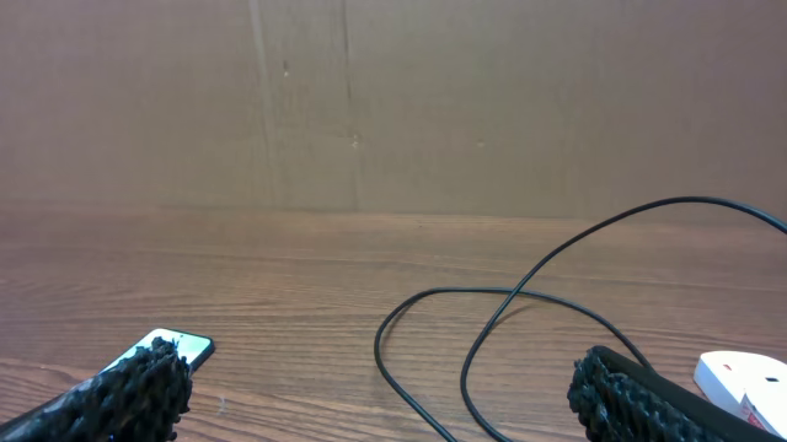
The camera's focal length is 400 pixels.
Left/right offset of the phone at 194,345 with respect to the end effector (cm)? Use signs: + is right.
-18.3
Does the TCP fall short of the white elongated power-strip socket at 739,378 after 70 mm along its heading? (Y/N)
Y
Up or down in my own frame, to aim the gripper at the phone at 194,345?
down
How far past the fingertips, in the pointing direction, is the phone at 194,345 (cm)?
21.4
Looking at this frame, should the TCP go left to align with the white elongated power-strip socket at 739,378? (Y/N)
N
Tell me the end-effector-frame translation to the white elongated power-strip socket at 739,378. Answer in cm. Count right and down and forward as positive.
25.3, 15.4, 14.3
